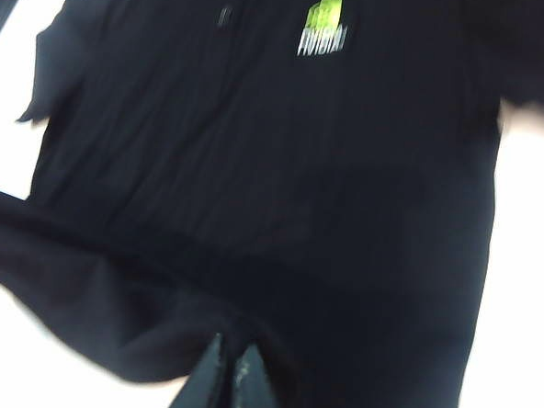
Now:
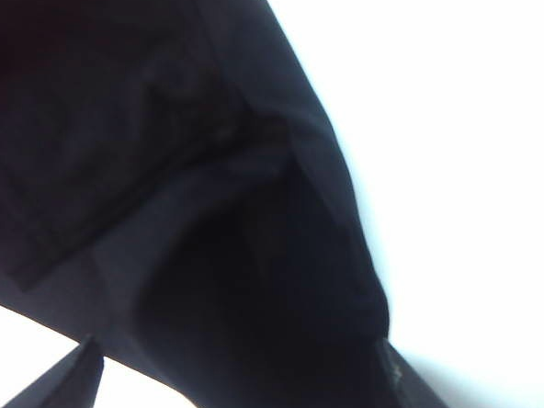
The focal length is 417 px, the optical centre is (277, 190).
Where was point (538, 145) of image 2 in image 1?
out of view
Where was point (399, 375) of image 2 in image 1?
on the gripper
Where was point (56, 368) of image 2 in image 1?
on the gripper
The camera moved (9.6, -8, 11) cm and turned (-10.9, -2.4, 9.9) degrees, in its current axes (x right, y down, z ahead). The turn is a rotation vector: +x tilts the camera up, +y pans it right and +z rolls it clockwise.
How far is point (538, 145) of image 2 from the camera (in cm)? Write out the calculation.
In image 1: out of view, so can't triangulate
Depth ≈ 10.1 cm
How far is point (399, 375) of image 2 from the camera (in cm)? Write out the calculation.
In image 1: it moves with the camera, so can't triangulate
Depth ≈ 8.4 cm
